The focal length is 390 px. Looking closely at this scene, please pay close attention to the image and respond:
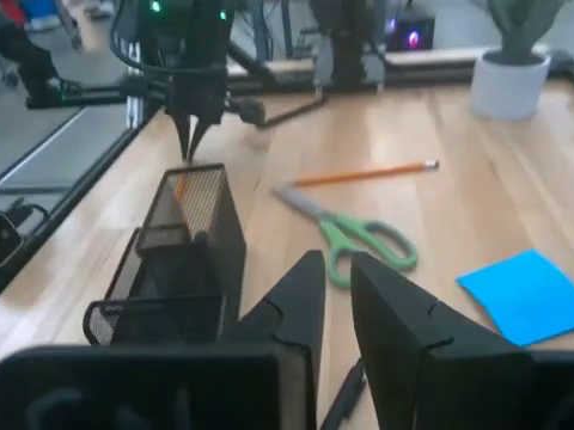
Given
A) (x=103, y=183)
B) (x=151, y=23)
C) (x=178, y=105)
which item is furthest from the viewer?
(x=103, y=183)

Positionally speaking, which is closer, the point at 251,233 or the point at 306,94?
the point at 251,233

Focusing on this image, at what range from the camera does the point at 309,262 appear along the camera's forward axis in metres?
0.102

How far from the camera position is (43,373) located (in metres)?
0.034

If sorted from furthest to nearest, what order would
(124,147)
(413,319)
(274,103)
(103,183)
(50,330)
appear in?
1. (274,103)
2. (124,147)
3. (103,183)
4. (50,330)
5. (413,319)

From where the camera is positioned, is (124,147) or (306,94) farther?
(306,94)

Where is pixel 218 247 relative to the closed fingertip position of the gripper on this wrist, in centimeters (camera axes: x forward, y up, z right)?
(20.0, -0.8, -6.9)

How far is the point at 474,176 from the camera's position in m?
0.448

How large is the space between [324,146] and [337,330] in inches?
12.04

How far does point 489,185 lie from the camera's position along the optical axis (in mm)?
430

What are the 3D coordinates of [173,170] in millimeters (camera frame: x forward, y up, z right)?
(342, 39, -98)

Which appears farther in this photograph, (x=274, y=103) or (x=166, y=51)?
(x=274, y=103)

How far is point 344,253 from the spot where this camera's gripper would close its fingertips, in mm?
268

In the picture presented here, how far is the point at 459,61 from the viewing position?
694 millimetres

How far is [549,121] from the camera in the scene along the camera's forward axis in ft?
1.728

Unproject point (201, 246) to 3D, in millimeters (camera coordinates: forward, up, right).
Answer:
(287, -23, -62)

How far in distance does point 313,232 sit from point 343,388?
0.569 ft

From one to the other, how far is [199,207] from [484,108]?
45.6cm

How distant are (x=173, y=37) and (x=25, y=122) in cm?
320.3

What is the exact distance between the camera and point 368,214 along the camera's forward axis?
1.370ft

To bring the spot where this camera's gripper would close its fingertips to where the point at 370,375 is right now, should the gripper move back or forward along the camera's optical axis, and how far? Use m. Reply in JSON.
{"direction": "back", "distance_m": 0.020}

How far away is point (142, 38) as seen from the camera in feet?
1.359

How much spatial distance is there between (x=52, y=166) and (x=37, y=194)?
309mm

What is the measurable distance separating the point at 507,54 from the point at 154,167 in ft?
1.709

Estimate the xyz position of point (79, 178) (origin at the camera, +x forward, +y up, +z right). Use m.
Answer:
(0.549, 0.051, -0.288)

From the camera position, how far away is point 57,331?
34.7 centimetres

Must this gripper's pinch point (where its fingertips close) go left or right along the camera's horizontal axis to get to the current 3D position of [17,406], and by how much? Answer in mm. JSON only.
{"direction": "left", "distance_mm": 39}
